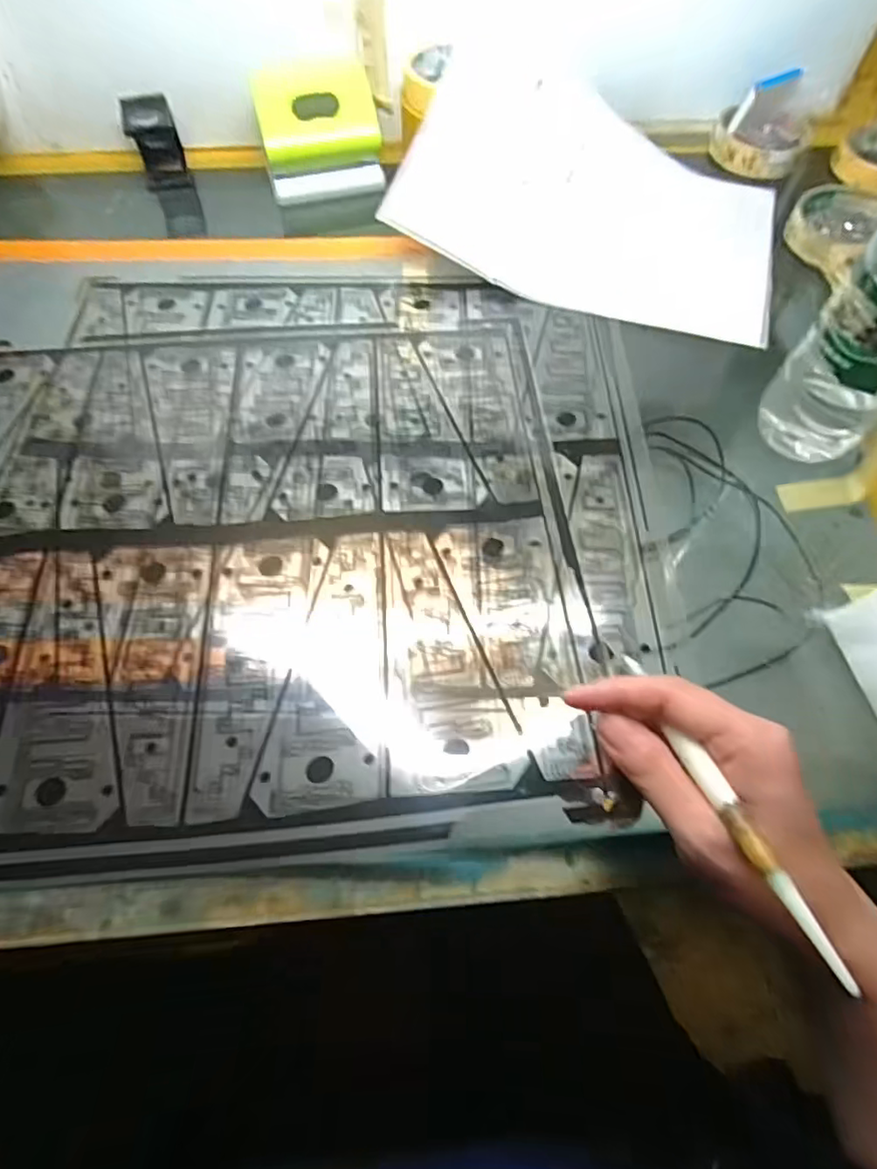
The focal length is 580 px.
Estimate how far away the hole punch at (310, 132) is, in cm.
49.4
